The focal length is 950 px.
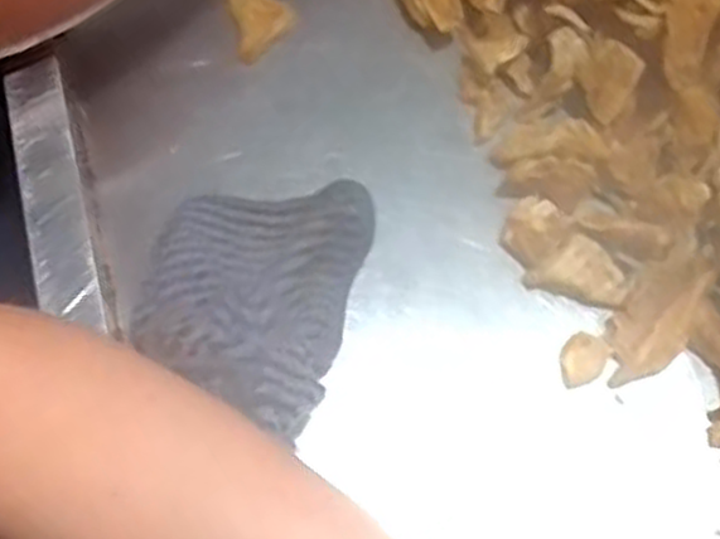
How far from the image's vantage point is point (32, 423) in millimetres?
275

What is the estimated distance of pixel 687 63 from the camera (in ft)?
1.430

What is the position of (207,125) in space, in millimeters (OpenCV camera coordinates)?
(-76, -72, 465)

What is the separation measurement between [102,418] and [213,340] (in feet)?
0.281

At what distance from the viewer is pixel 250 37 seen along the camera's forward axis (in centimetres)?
47.6

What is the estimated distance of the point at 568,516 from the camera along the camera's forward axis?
0.413 m

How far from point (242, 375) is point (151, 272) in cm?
7.5

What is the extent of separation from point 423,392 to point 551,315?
0.230 feet

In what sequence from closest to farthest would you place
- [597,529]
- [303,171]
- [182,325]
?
[182,325]
[597,529]
[303,171]

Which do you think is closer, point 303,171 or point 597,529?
point 597,529

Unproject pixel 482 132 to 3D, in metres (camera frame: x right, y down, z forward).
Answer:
(0.061, -0.069, 0.477)

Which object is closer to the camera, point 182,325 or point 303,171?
point 182,325

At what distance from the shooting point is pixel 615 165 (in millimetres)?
451

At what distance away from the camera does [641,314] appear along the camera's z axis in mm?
437

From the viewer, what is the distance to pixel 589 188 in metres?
0.459

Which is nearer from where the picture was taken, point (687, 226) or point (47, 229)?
point (47, 229)

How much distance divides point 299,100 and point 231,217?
0.083 meters

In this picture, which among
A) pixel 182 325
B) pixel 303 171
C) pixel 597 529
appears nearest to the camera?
pixel 182 325

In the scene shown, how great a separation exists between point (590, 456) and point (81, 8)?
294mm

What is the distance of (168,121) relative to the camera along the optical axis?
18.25 inches

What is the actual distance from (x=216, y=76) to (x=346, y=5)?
7.9cm

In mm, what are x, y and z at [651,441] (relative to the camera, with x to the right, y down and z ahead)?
(128, 76, 427)

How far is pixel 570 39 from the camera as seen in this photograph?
454 millimetres
